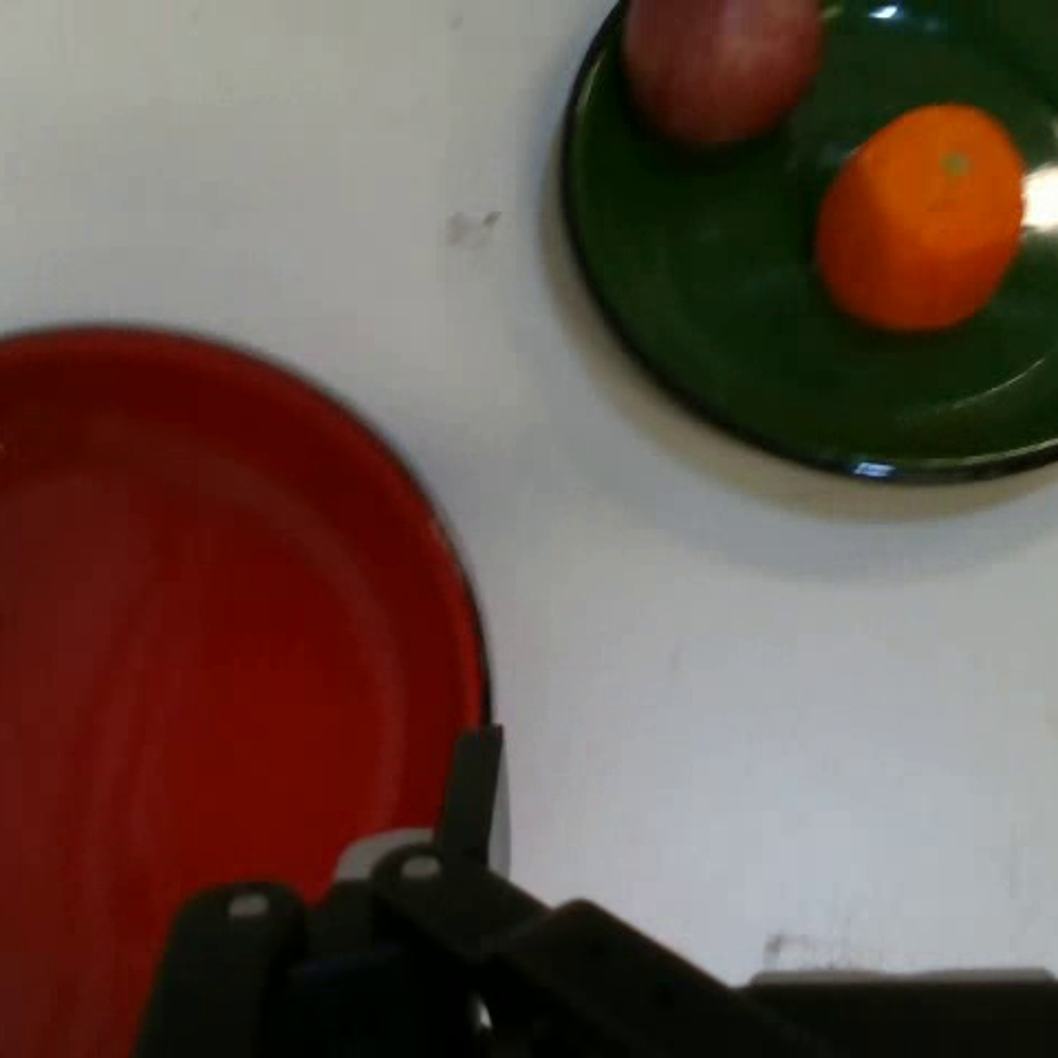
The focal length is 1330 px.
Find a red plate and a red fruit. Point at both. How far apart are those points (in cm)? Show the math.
Red plate: at (177, 684), depth ≈ 41.1 cm
Red fruit: at (719, 62), depth ≈ 43.1 cm
Difference across the image ≈ 26.0 cm
Depth difference = 43.1 − 41.1 = 2.0 cm
Total distance = √(difference across the image² + depth difference²) = √(26.0² + 2.0²) = 26.1 cm
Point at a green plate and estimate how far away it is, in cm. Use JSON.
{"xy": [730, 331], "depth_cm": 45.2}
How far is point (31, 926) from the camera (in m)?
0.388
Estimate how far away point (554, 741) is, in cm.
40.7
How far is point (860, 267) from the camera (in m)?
0.436
